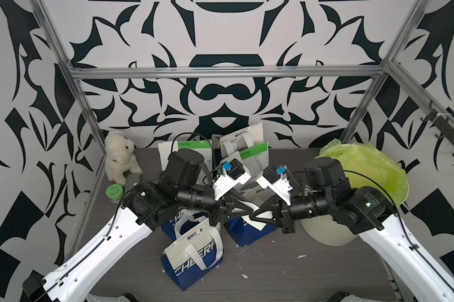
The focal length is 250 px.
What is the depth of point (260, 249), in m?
0.906
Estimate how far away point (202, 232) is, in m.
0.699
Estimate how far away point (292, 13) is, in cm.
82.7
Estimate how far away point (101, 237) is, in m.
0.424
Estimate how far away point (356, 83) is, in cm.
102.8
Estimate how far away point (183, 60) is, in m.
0.949
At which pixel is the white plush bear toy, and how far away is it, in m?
(120, 157), 0.979 m
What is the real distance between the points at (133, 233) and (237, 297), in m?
0.533
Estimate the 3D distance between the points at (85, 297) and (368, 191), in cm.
53.9
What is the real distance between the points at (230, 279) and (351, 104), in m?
0.905
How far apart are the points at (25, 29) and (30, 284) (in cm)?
80.1
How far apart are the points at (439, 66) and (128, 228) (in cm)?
97.7
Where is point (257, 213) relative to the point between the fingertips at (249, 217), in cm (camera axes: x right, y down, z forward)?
1.7, -1.4, -2.0
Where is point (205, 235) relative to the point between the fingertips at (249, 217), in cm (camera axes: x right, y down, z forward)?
-11.0, 7.1, 11.1
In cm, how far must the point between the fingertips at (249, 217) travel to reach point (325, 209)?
17.2
